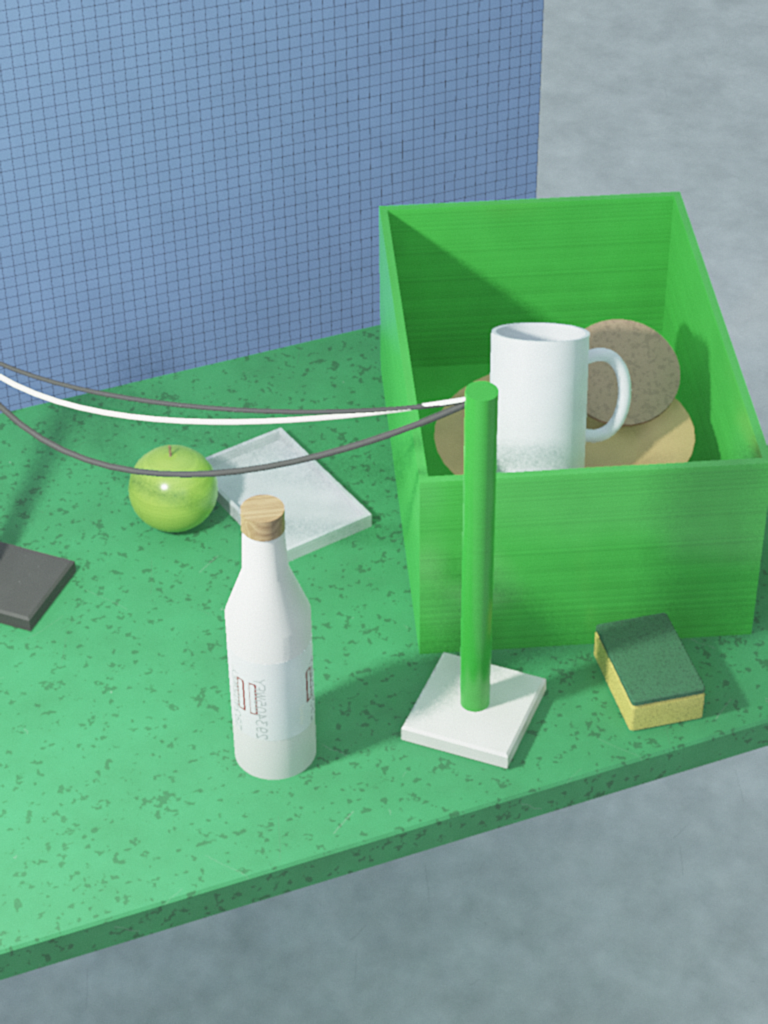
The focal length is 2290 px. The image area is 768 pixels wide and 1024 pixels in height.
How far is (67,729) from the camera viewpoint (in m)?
1.710

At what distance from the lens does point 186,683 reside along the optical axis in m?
1.747

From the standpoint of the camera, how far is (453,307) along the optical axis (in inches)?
79.51

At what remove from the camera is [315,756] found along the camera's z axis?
5.530 feet

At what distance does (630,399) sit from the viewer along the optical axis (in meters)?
1.786

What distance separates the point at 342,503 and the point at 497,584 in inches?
8.81

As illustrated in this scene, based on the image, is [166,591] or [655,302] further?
[655,302]

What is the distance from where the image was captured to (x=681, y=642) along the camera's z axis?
1.732 metres

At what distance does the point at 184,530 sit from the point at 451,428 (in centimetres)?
23.5

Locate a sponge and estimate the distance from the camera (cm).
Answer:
[649, 671], 170.7 cm

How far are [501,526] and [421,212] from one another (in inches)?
14.83

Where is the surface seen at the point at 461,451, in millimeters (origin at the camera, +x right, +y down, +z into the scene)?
(62, -48, 1822)

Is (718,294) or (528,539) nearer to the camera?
(528,539)

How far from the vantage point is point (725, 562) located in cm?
173.5

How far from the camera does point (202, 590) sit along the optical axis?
6.004 feet

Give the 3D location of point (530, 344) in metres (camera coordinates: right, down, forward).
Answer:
(0.111, -0.126, 1.726)

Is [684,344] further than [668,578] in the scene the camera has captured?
Yes

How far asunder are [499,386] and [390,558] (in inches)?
7.50

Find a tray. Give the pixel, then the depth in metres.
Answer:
[297,486], 1.927 metres
